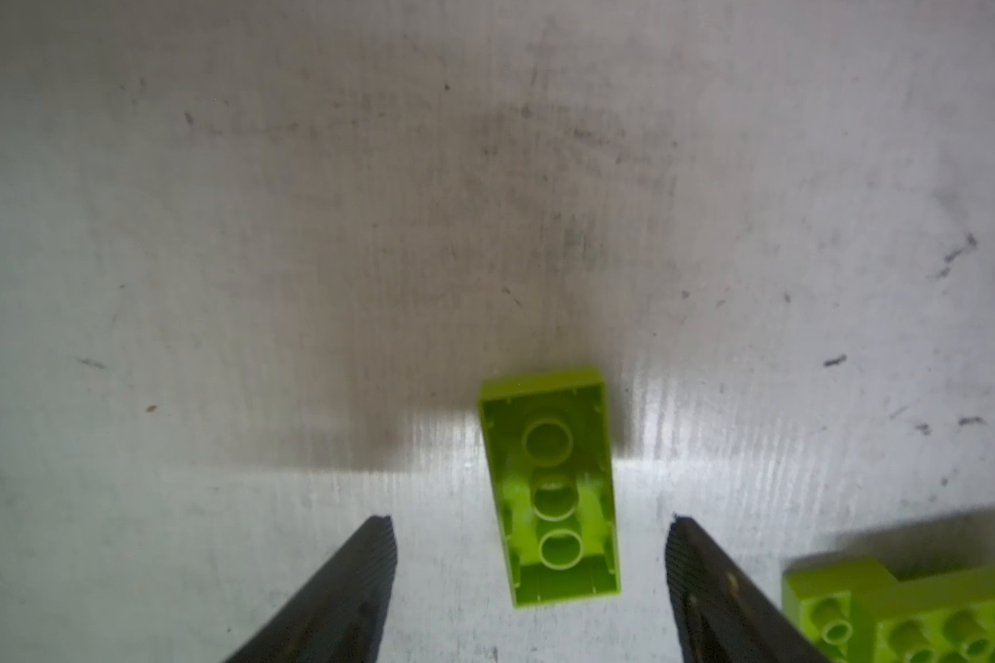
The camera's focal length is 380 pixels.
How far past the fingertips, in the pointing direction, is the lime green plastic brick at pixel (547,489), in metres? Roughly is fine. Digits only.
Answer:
0.01
